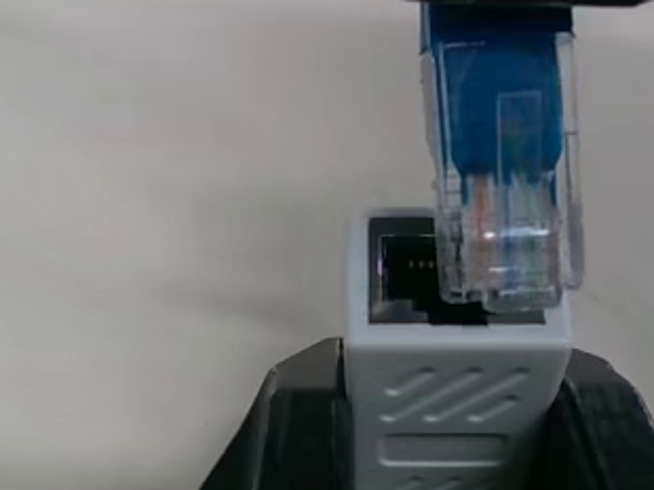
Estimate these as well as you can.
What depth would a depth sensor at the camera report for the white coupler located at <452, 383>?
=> 78 millimeters
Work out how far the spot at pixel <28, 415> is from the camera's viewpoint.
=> 108 millimeters
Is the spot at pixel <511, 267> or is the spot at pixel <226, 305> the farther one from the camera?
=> the spot at pixel <226, 305>
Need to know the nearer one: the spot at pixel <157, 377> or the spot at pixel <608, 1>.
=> the spot at pixel <608, 1>
